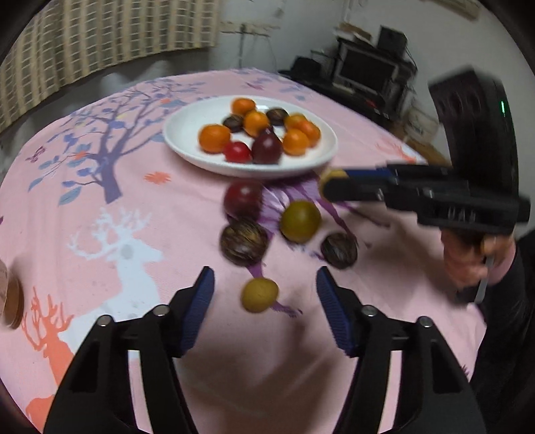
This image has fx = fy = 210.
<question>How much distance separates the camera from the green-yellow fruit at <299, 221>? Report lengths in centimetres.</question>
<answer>I'd estimate 17.2 cm.</answer>
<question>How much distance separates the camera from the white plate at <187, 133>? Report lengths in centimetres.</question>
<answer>I'd estimate 27.6 cm.</answer>
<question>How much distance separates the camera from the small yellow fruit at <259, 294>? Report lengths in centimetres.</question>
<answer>I'd estimate 13.5 cm.</answer>
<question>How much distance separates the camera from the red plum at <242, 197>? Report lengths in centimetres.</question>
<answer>I'd estimate 17.9 cm.</answer>
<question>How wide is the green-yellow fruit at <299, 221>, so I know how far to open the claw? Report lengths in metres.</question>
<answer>Probably around 0.034 m.</answer>
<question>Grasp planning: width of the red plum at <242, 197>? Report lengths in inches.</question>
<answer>Around 1.4 in, I'd say.</answer>
